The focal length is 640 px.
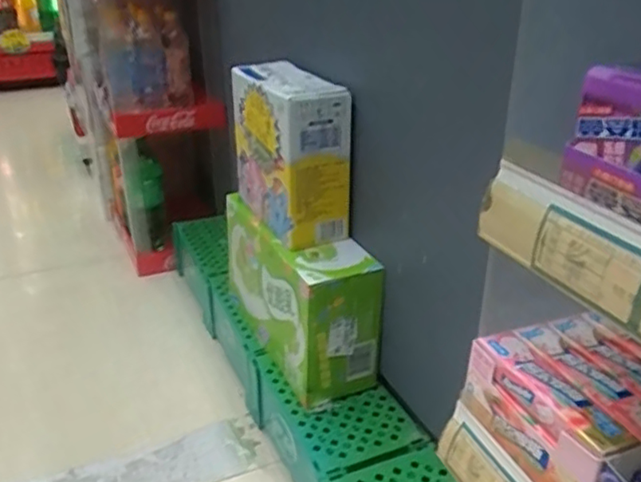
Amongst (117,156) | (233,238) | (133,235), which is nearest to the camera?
(233,238)

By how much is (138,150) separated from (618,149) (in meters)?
1.122

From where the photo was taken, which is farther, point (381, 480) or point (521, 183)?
point (381, 480)

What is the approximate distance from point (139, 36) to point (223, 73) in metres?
0.186

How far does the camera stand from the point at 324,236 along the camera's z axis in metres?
0.899

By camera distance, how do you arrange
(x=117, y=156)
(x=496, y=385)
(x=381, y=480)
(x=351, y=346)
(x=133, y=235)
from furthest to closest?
(x=133, y=235), (x=117, y=156), (x=351, y=346), (x=381, y=480), (x=496, y=385)

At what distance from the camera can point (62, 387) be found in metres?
1.117

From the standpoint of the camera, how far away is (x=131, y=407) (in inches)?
42.41

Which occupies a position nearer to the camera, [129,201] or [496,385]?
[496,385]

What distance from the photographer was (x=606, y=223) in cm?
29.0

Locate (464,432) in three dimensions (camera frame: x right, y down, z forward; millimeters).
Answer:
(96, 128, 430)

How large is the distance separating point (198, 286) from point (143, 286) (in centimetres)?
16.8

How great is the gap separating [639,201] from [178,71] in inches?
45.69

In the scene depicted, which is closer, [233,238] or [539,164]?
[539,164]

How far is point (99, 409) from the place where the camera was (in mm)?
1070

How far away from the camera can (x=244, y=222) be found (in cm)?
101.6

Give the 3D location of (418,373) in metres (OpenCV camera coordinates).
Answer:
(0.131, 0.176, 0.852)

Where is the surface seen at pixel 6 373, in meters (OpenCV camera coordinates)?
(-0.560, 0.237, 1.146)

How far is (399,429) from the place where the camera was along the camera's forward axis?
33.57 inches

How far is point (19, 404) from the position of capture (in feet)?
3.569

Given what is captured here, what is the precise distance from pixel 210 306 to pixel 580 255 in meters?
0.951

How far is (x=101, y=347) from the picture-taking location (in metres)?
1.209

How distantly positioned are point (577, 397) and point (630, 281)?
115 millimetres
